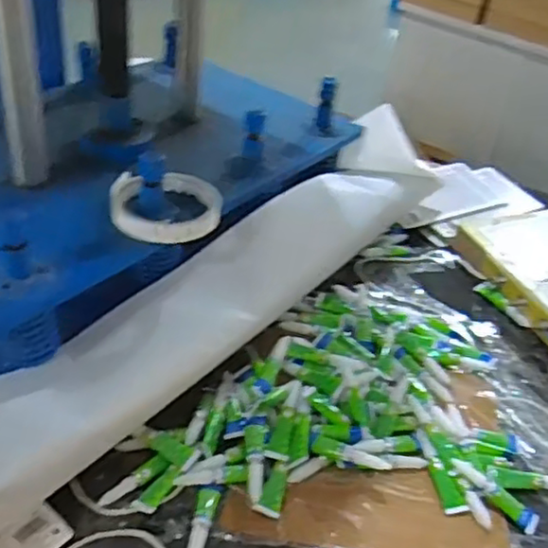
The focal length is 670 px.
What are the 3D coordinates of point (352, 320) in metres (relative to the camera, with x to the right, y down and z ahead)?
(0.081, 0.048, 0.689)

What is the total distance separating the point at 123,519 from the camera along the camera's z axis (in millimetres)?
501

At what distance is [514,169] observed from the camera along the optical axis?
8.066ft

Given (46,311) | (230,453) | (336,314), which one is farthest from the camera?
(336,314)

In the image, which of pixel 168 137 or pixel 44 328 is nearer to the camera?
pixel 44 328

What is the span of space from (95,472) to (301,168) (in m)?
0.360

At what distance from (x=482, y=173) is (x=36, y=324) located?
0.710m

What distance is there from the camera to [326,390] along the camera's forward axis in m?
0.605

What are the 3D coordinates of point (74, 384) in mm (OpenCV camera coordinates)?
(-150, 83, 506)

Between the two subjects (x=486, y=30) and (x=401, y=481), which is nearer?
(x=401, y=481)

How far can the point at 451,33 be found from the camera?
97.23 inches

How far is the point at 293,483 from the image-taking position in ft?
1.769

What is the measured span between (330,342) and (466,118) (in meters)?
2.053

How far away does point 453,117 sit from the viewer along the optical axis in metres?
2.522

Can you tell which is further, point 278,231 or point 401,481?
point 278,231

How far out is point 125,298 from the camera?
1.875 ft

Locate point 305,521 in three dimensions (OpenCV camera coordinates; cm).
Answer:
(2.4, 19.4, 51.5)

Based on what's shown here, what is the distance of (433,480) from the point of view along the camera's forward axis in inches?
21.79

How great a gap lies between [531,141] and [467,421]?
2047 millimetres

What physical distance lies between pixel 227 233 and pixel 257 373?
0.134 metres

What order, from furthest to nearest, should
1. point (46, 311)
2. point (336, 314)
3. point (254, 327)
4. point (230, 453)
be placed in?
1. point (336, 314)
2. point (254, 327)
3. point (230, 453)
4. point (46, 311)

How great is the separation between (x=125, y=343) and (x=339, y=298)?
0.258 meters

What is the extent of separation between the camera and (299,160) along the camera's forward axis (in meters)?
0.706
